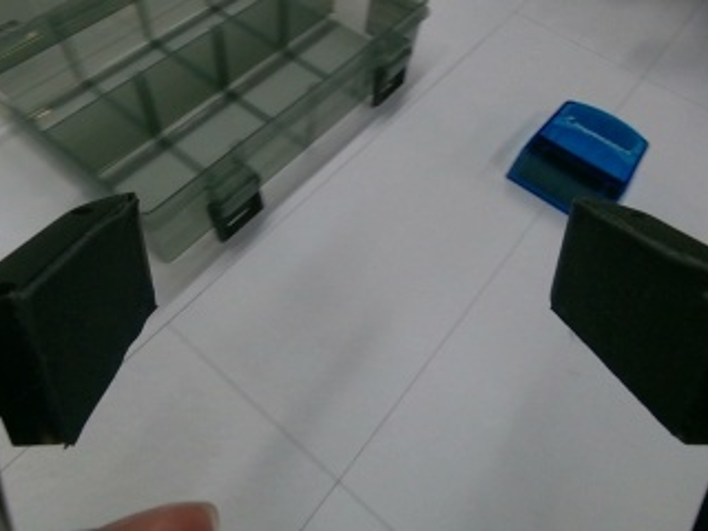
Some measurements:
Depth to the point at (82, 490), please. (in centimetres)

16.1 centimetres or so.

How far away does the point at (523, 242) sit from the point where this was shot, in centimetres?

Depth: 24.0 centimetres.

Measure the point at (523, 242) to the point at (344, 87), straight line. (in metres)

It's about 0.116 metres.

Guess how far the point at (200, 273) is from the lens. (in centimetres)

It's 20.9 centimetres away.

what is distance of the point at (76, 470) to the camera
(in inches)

Roughly 6.5 inches.

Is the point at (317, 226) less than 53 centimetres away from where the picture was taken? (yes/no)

Yes

